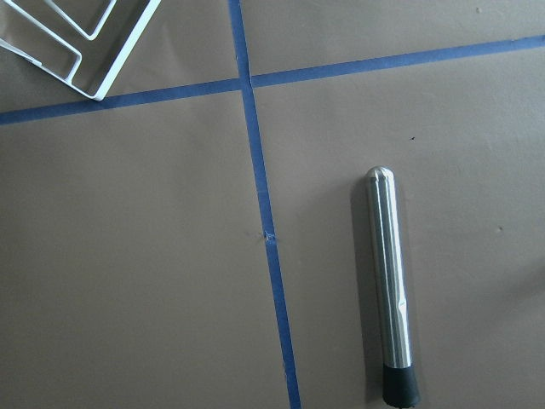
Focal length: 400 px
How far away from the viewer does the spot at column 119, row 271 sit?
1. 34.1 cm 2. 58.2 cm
1. 34.1 cm
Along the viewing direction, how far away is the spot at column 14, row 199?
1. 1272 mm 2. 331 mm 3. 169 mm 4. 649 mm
2. 331 mm
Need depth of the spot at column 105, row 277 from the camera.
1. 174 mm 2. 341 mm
2. 341 mm
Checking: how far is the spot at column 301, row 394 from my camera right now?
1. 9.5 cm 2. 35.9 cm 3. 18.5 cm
2. 35.9 cm
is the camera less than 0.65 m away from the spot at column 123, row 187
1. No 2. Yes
2. Yes
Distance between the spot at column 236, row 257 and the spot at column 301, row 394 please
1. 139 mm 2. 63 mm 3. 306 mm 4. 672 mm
1. 139 mm
